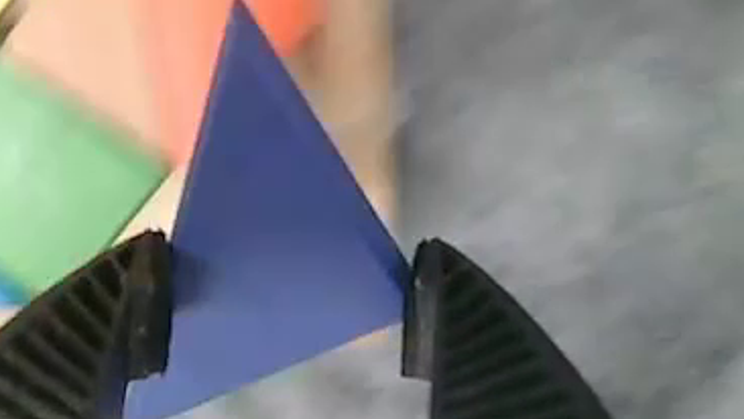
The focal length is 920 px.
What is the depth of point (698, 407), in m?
0.175
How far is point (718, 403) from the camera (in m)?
0.174
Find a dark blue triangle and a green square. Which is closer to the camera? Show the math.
Dark blue triangle: pixel (287, 269), depth ≈ 12.2 cm
Green square: pixel (21, 177), depth ≈ 15.2 cm
Depths: 12.2 < 15.2
Answer: dark blue triangle
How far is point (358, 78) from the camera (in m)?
0.144
